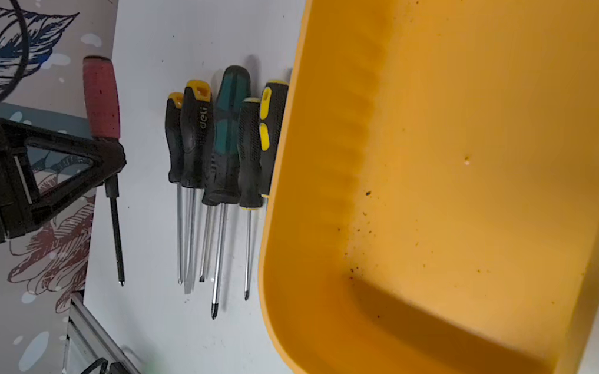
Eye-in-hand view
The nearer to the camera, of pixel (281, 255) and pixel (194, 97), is pixel (281, 255).
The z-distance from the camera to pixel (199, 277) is 0.393 m.
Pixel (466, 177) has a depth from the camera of 0.208 m.
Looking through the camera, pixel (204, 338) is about 0.381 m away.
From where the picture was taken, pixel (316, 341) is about 0.207 m away.
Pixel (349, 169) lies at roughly 0.241 m from the camera.
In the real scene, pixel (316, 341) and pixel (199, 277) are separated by 0.214 m, point to point.
